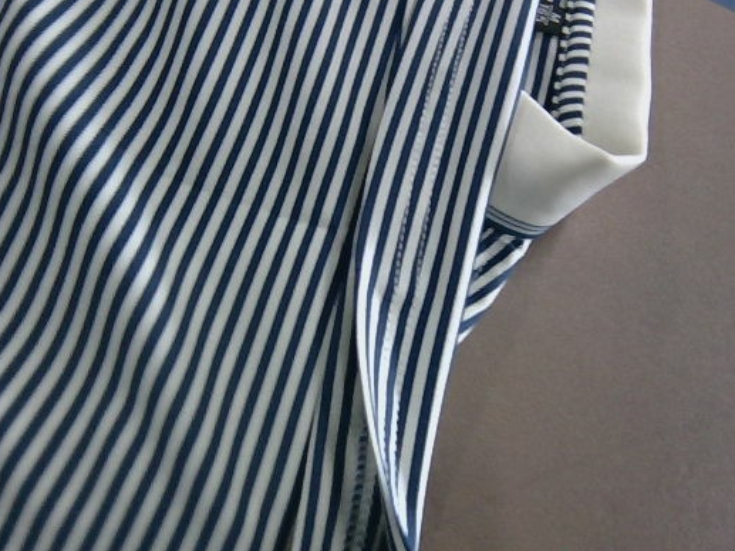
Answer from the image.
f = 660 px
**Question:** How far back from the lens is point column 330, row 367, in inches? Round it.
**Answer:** Point column 330, row 367 is at a depth of 7in.

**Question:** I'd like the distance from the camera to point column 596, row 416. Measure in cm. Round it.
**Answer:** The estimated depth of point column 596, row 416 from the camera is 20cm.

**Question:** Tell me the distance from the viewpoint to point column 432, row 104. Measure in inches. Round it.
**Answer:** The distance from the camera to point column 432, row 104 is 8in.

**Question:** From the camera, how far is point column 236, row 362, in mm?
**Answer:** In camera coordinates, point column 236, row 362 has a depth of 183mm.

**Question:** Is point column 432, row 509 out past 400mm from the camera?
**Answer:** no

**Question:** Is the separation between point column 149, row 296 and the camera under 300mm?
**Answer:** yes

